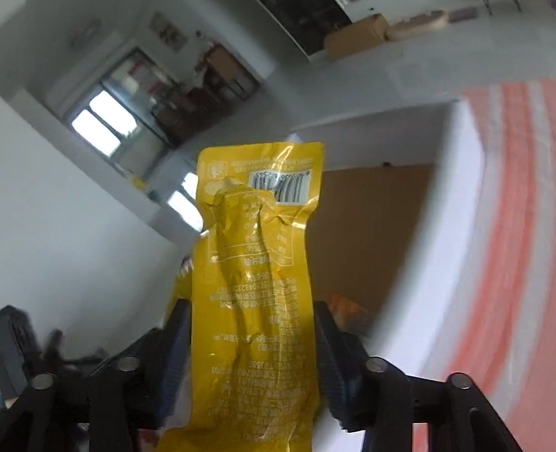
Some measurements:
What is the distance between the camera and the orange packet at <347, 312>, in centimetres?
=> I'd estimate 30.0 centimetres.
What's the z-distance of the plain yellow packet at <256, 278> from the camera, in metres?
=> The depth is 0.111 metres.
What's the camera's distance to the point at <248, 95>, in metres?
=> The camera is 3.931 metres from the point at <248, 95>.
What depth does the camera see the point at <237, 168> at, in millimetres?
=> Looks like 142 millimetres.
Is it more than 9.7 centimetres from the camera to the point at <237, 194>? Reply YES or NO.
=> YES
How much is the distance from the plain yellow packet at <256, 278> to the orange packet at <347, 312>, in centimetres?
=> The distance is about 21.8 centimetres.
